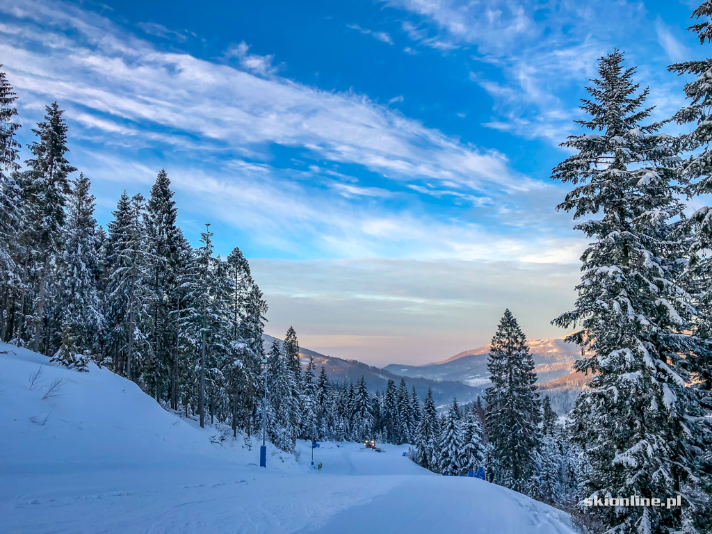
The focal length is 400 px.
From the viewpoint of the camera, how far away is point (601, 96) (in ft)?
45.2

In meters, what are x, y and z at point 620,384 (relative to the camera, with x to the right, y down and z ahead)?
(7.62, 3.39, 11.45)

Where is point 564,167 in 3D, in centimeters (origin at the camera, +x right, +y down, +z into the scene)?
(727, -345, 1384)

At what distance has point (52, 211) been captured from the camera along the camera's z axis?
83.3 feet

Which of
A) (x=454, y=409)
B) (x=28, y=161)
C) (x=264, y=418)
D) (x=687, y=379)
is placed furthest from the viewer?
(x=454, y=409)

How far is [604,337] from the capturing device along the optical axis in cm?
1259

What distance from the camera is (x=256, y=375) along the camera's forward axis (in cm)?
3753

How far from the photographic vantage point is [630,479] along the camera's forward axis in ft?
36.4

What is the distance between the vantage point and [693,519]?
35.1 feet

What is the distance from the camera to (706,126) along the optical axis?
375 inches

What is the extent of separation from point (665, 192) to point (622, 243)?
7.27ft

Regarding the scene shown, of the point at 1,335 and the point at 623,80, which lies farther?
the point at 1,335

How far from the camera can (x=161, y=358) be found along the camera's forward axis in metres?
33.2

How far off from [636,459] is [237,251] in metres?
32.2

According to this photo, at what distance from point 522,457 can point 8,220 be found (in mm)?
37498

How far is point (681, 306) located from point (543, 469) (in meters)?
42.2

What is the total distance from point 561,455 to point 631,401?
58073 millimetres

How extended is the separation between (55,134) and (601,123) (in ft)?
100

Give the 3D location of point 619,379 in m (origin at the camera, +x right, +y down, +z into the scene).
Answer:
(7.49, 3.19, 11.27)

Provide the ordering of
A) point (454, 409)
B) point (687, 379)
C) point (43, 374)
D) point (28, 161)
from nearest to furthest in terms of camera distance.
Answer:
point (687, 379) < point (43, 374) < point (28, 161) < point (454, 409)

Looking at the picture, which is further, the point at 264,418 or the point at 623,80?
the point at 264,418

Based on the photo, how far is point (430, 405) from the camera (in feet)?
236

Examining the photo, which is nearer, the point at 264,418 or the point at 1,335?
the point at 1,335
